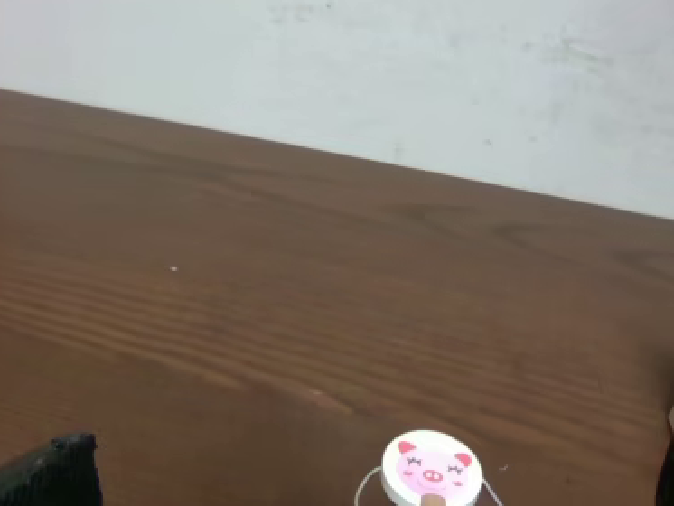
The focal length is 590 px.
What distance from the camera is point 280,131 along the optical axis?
620mm

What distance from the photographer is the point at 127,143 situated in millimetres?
586

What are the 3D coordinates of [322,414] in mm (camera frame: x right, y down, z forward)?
(-8, 89, 322)

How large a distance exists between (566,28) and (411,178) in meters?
0.197

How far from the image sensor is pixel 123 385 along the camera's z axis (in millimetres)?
325

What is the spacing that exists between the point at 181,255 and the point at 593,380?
29.7 centimetres

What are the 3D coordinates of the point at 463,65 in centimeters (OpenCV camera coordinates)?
(11.9, -17.6, 54.6)

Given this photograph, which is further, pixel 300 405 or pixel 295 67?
pixel 295 67

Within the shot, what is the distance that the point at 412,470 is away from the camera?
0.284 metres

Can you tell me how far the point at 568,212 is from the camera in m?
0.568

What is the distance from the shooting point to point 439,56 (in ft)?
1.795

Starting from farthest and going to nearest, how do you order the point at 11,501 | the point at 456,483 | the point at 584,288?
the point at 584,288
the point at 456,483
the point at 11,501

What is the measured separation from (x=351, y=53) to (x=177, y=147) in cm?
19.4

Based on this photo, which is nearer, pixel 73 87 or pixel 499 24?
pixel 499 24

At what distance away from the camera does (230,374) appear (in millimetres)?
341

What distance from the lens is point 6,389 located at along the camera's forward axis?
1.032 ft

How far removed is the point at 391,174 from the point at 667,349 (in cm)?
30.2

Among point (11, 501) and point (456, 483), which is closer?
point (11, 501)

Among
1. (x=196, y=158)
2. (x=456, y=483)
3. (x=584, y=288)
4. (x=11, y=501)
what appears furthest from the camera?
(x=196, y=158)

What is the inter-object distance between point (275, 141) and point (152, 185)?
0.512ft

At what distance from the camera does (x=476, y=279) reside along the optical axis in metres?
0.451

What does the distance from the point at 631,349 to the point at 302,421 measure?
9.43 inches

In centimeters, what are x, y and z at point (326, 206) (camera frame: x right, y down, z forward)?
(-0.9, -4.1, 52.4)
